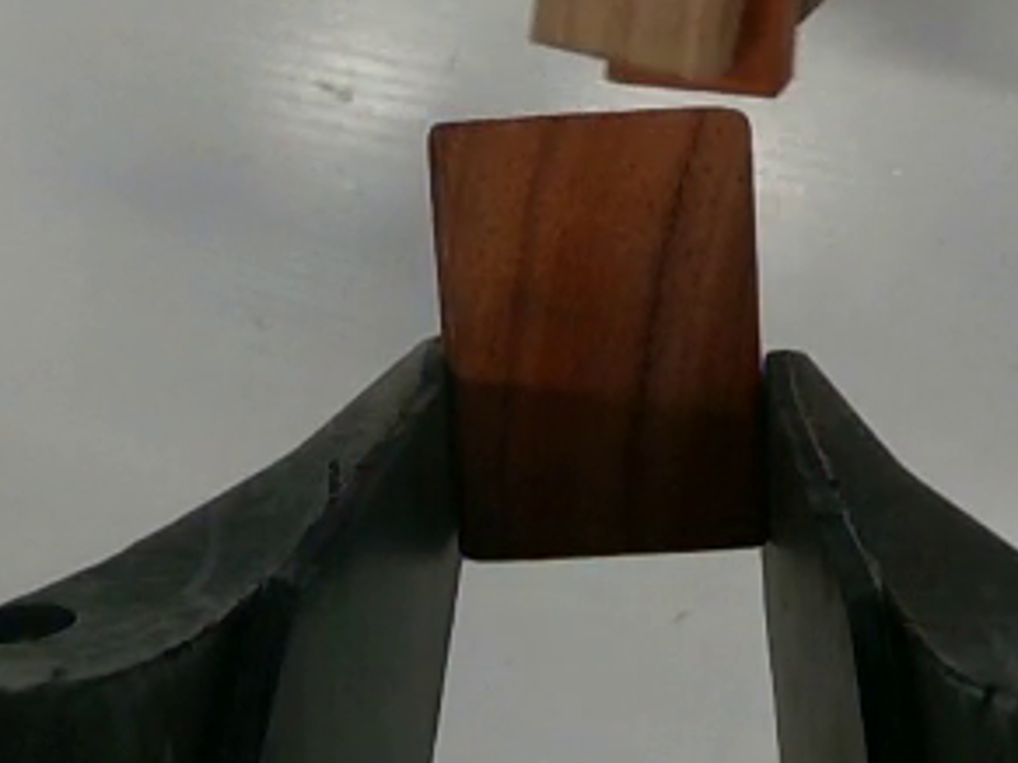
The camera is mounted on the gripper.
For the block @ (592, 236), the width is 3.0 centimetres.
The object referred to as the block @ (592, 236) is roughly 4.3 centimetres long.
